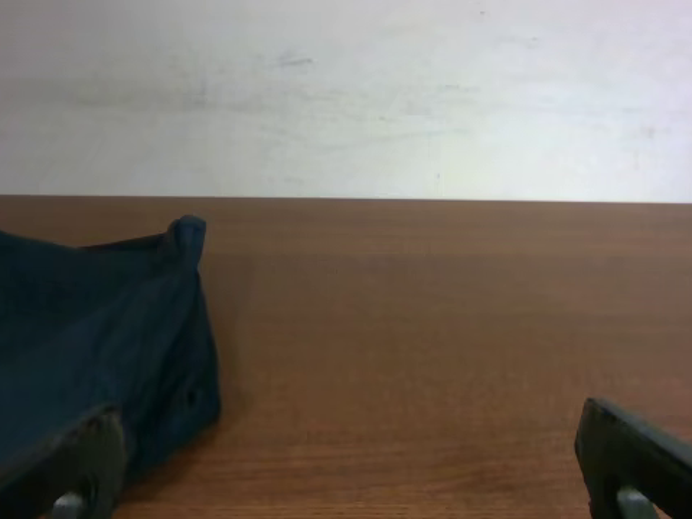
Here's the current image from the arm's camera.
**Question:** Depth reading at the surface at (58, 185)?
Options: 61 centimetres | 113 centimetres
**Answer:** 61 centimetres

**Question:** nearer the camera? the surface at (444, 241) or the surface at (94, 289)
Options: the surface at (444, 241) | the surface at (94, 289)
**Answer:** the surface at (94, 289)

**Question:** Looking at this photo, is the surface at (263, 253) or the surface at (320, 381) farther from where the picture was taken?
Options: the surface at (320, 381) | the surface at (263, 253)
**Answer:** the surface at (263, 253)

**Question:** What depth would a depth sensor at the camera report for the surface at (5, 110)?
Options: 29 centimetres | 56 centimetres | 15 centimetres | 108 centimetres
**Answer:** 56 centimetres

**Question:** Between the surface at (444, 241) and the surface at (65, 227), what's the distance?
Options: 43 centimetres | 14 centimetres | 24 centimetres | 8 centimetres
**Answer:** 43 centimetres

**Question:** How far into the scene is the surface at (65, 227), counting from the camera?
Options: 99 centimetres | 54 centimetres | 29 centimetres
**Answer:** 54 centimetres

